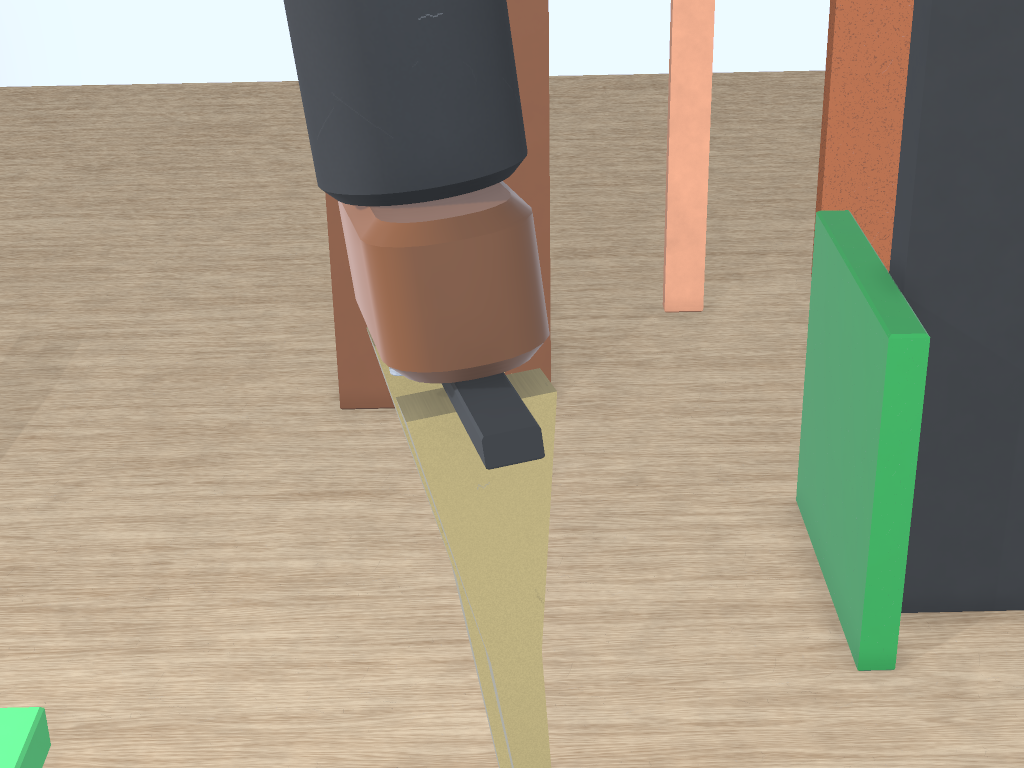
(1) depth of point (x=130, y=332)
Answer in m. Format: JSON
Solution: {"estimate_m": 3.3}
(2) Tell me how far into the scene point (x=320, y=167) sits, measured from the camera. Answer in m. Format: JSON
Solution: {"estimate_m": 0.3}
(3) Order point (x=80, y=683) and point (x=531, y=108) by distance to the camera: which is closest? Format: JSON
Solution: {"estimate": "point (x=80, y=683)"}
